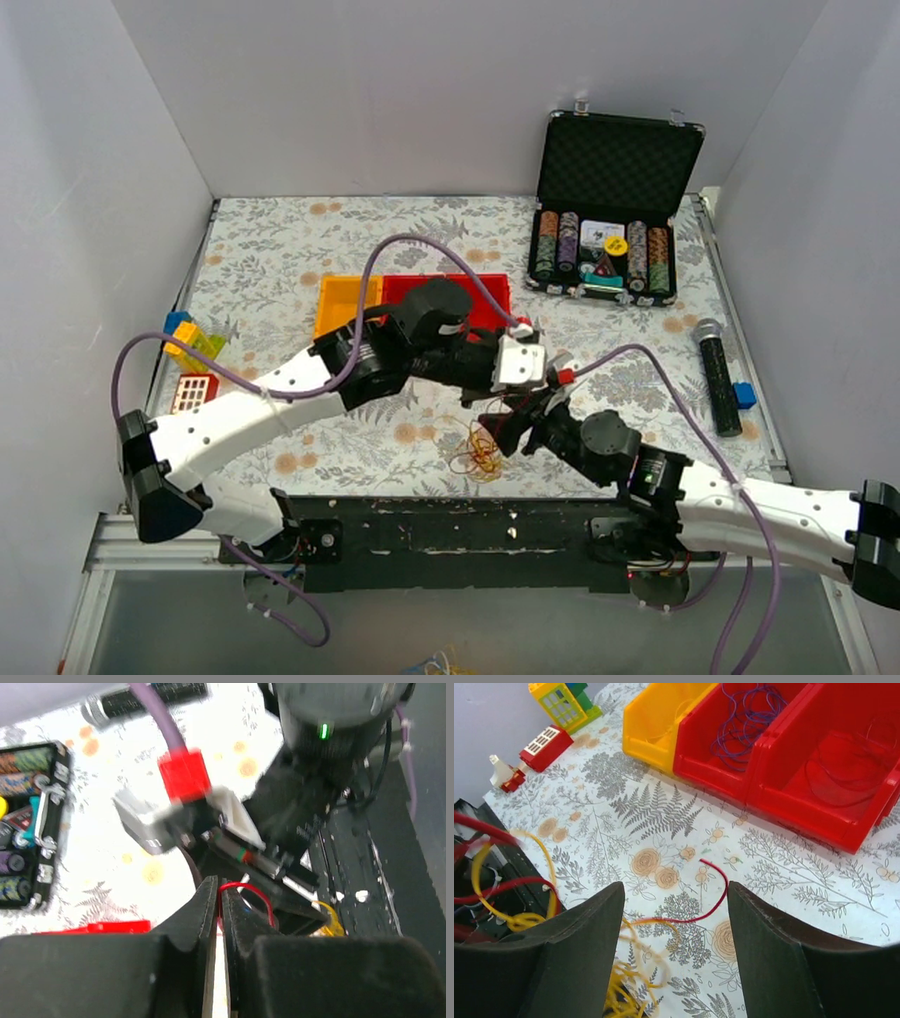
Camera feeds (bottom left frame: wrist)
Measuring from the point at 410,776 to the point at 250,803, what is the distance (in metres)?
0.322

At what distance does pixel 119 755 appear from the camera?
20.43 inches

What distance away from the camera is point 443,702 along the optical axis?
1.357 ft

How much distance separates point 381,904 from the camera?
1.225ft

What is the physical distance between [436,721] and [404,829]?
0.553 feet

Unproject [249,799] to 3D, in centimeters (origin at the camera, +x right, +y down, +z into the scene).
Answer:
(1.8, -3.5, 20.2)

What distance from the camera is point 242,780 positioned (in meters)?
0.454

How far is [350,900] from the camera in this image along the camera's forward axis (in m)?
0.384

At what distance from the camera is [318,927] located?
0.223 meters

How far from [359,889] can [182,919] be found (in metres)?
0.353

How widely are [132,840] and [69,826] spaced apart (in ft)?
0.427

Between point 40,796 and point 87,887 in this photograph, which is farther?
point 40,796

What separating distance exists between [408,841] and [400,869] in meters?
0.040

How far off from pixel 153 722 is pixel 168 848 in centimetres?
45.5

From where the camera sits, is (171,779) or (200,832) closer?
(171,779)

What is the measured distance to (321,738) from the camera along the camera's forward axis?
13.5 cm

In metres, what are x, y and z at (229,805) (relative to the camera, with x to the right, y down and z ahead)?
(0.003, -0.023, 0.146)

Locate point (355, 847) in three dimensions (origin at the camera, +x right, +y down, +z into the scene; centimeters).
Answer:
(18.2, -0.4, 39.6)

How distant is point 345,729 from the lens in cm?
12.3

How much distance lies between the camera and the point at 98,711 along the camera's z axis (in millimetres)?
508

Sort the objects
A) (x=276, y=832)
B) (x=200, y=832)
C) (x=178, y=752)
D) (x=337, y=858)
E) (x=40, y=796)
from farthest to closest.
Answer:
(x=40, y=796) → (x=337, y=858) → (x=276, y=832) → (x=200, y=832) → (x=178, y=752)

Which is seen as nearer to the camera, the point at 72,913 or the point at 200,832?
the point at 200,832

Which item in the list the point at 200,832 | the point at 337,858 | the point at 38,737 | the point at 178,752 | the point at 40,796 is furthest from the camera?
the point at 38,737
